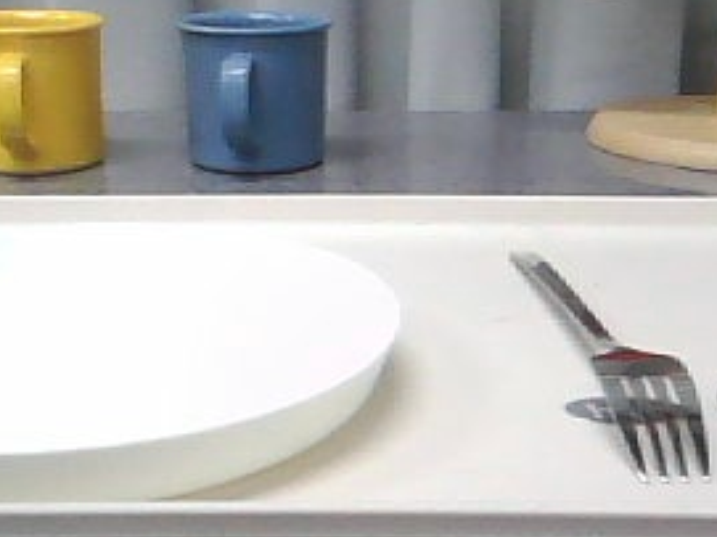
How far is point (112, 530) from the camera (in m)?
0.267
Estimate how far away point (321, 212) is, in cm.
50.8
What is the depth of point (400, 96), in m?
0.820
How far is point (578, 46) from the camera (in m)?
0.770
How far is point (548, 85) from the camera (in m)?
0.788
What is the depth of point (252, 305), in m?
0.422
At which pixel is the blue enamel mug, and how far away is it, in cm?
(255, 83), 59.4 cm
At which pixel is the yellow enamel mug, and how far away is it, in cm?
(27, 80), 58.9 cm
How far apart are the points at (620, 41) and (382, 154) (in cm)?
16.8
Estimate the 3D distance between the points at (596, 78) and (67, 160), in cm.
33.1
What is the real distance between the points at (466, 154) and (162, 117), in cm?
18.4
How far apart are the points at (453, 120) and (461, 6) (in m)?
0.064
